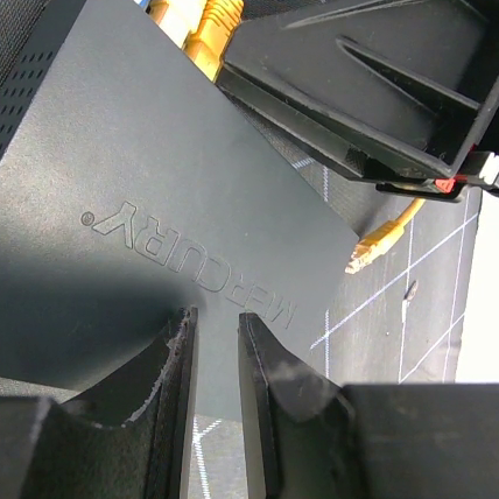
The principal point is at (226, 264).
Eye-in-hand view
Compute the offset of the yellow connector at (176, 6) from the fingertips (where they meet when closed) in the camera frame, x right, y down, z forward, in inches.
(-0.4, -3.6, -0.8)
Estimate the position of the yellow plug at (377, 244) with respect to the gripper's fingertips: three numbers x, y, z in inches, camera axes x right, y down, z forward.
(3.6, -1.2, 4.6)
